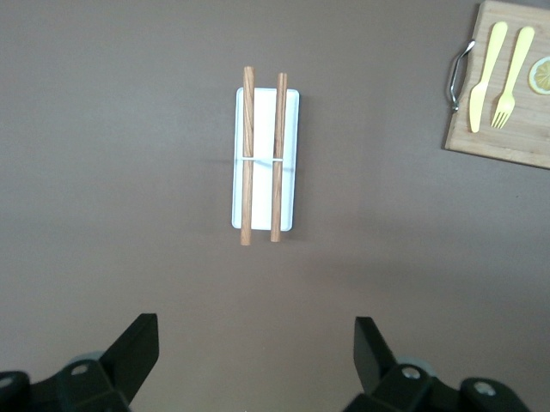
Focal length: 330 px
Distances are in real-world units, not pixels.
- Report the point-to-point distance between the point at x=246, y=74 and the point at x=25, y=285.
- 569 mm.
- how about the point at x=325, y=377, is it farther than 310 mm from the camera
True or false?
- True.
- Distance from camera to the point at x=25, y=285: does it exceed 900 mm? True or false?
- False.
- The point at x=246, y=74 closer than 200 mm to the lens? True or false?
- False.
- From where this photo was taken, how far away is the point at x=191, y=333?
- 625 mm.
- Distance of the point at x=363, y=248 from the lens?
- 596 mm.
- camera to the point at x=129, y=106 distance pls
- 576 mm.
- Say the depth of the point at x=152, y=97.
- 573 mm.
